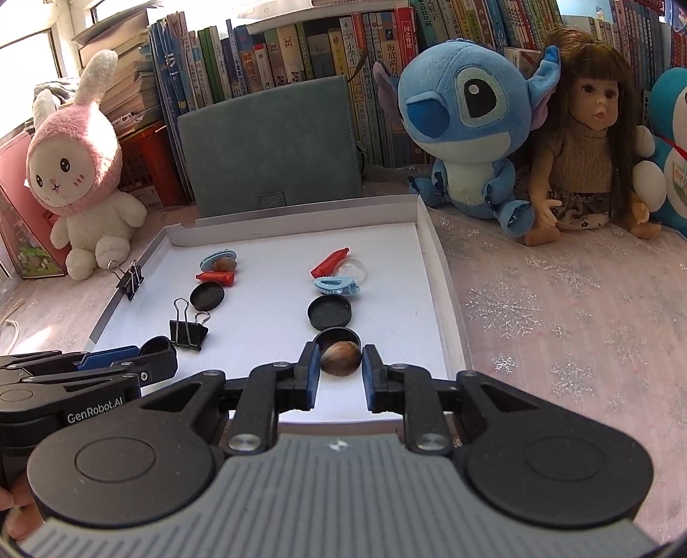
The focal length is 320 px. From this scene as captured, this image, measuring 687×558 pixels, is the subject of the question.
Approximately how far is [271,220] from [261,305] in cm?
10.7

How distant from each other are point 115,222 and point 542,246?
522mm

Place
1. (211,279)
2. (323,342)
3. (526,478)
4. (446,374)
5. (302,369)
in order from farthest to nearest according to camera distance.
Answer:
(211,279) → (323,342) → (446,374) → (302,369) → (526,478)

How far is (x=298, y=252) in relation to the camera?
31.6 cm

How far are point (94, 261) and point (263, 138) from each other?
301mm

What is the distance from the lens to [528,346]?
0.20 meters

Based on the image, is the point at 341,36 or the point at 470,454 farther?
the point at 341,36

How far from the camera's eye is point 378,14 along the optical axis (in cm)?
29.8

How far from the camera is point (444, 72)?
224 millimetres

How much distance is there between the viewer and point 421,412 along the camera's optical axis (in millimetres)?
68

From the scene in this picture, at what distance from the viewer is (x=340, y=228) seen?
0.33 meters

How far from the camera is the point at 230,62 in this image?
345 millimetres

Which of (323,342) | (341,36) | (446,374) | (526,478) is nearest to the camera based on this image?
(526,478)

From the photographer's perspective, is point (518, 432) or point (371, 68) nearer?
point (518, 432)

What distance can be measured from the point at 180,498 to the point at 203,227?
0.35 metres

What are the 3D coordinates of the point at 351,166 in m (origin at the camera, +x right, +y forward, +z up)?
(0.013, 0.344, 0.119)

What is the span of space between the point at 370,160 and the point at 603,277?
0.33 metres

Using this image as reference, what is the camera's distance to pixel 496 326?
0.721 ft

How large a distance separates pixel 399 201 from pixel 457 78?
13.7 cm

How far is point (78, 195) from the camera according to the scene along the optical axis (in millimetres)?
303

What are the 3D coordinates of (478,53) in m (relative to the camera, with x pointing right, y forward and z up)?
(0.123, 0.214, 0.194)

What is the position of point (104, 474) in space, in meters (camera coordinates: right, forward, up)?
(-0.043, 0.037, -0.037)

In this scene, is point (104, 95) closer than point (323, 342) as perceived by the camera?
No
